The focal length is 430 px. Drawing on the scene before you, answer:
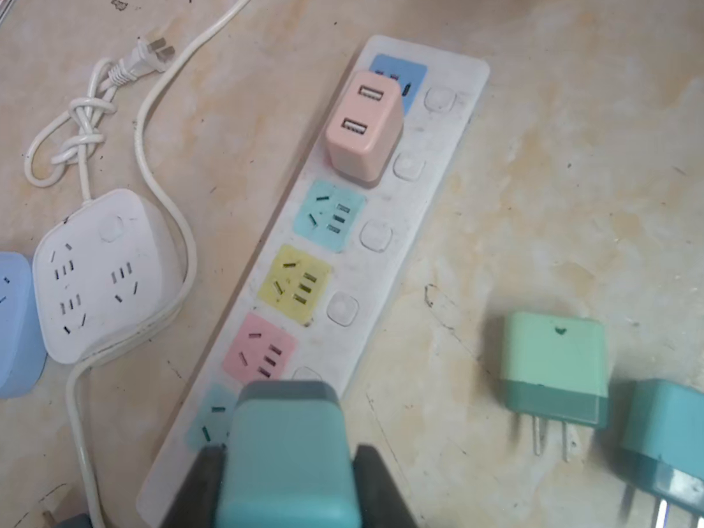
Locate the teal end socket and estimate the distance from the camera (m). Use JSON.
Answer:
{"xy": [215, 419], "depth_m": 0.235}

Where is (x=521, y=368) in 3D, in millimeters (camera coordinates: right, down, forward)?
(76, 44, 220)

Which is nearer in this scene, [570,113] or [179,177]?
[570,113]

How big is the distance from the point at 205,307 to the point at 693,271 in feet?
0.887

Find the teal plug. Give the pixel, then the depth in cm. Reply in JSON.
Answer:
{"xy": [286, 511], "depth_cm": 7.5}

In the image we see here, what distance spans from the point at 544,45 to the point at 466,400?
207 mm

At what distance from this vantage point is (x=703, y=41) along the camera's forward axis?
0.265 metres

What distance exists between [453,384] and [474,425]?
2.1 centimetres

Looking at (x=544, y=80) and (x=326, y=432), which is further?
(x=544, y=80)

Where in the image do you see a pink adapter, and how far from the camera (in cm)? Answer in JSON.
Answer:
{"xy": [363, 127], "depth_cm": 20.8}

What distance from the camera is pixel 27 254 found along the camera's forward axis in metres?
0.319

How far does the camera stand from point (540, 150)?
26.7 centimetres

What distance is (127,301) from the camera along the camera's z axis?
26.0 cm

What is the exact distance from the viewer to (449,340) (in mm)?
254

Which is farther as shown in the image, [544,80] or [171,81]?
[171,81]

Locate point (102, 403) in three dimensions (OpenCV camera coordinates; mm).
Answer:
(-172, 90, 281)

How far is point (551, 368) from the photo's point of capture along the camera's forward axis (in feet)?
0.715

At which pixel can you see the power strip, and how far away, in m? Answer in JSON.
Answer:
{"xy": [335, 247], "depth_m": 0.244}

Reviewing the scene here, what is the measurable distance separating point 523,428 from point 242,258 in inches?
7.24

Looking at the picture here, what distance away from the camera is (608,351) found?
0.789ft

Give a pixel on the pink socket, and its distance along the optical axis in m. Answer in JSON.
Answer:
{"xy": [258, 347], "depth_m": 0.239}

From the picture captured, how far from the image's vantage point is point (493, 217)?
0.865 ft
